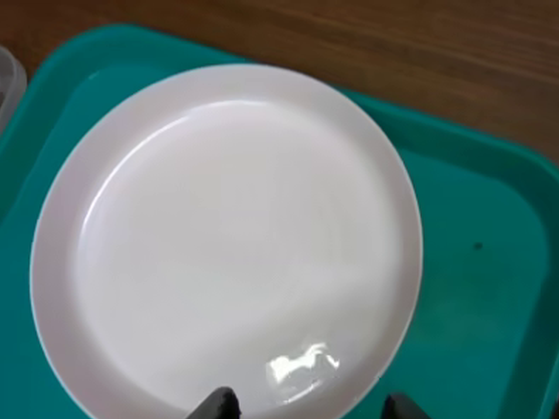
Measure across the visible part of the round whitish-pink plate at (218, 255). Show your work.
Actual span ≈ 18.5 cm
Edge pixels: (34, 240), (419, 279)
Apparent span = √((419 - 34)² + (279 - 240)²) = 387 px
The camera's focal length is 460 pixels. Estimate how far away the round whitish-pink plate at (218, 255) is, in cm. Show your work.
Depth = focal length · actual span / apparent span = 460 · 18.5 / 387 = 22.0 cm
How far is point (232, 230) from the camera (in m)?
0.232
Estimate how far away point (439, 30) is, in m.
0.251
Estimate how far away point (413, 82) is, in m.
0.246
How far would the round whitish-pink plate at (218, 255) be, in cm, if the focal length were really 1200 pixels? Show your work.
Depth = focal length · actual span / apparent span = 1200 · 18.5 / 387 = 57.4 cm
